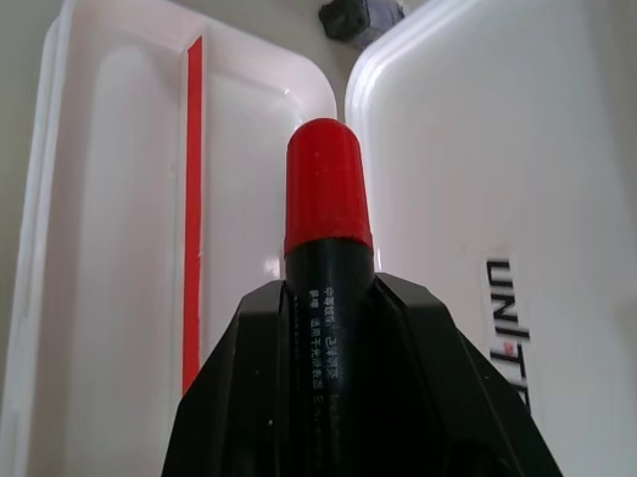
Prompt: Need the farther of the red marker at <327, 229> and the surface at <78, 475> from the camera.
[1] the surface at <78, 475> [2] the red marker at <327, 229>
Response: 1

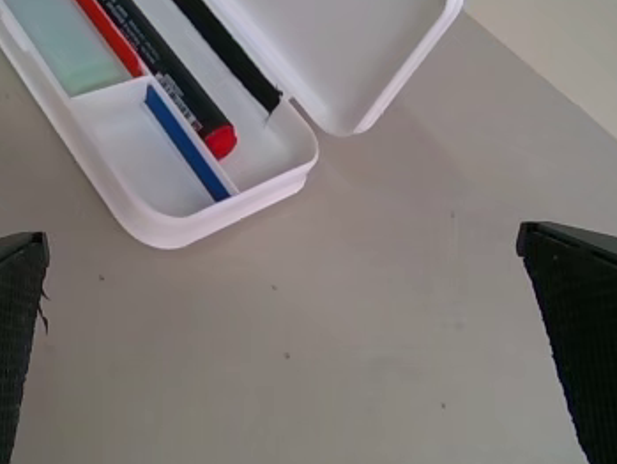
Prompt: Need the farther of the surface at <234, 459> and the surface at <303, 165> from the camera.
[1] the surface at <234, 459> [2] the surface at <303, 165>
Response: 2

